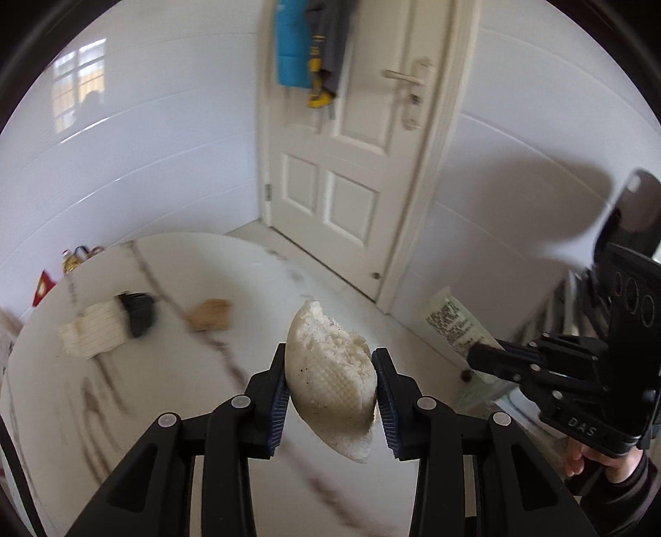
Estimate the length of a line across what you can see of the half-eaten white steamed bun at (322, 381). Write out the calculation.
True size ≈ 3.8 cm
Edge pixels: (286, 380), (377, 383)
Size in pixels = √((377 − 286)² + (383 − 380)²) = 91 px
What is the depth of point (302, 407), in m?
0.103
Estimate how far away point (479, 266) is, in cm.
74.2
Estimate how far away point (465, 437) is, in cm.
6.7
